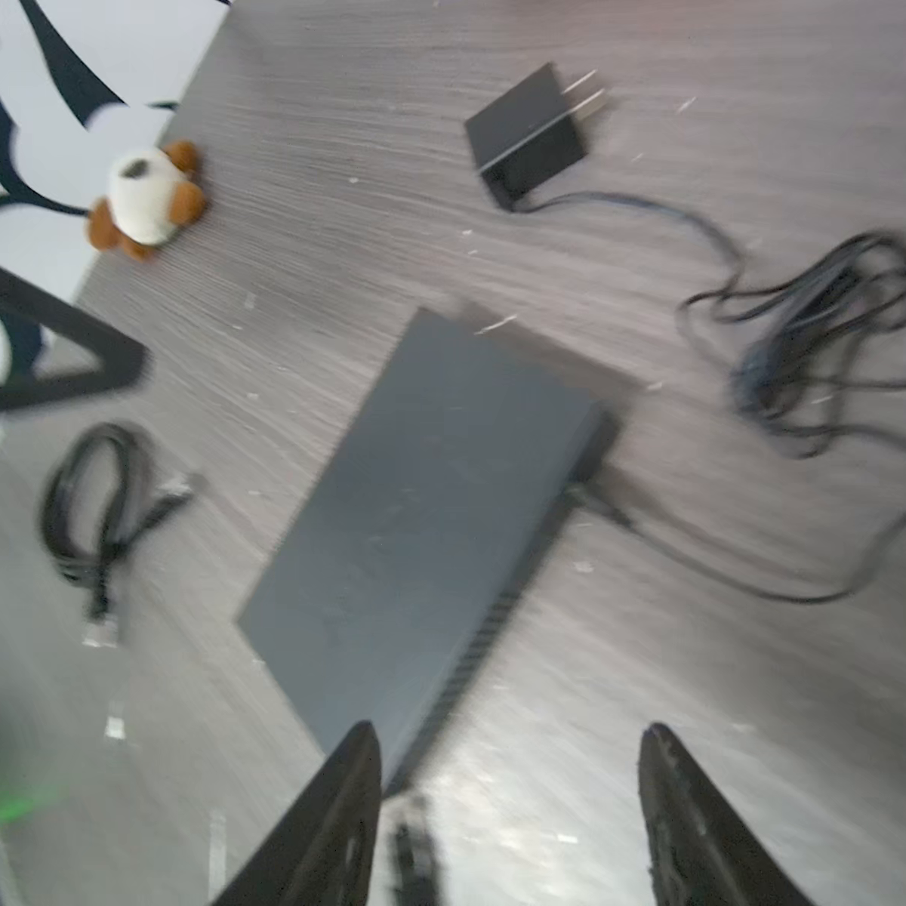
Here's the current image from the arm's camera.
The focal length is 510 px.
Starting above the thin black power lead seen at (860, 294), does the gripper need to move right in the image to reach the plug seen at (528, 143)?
no

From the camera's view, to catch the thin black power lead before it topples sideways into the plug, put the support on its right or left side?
left

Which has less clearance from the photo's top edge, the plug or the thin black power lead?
the plug

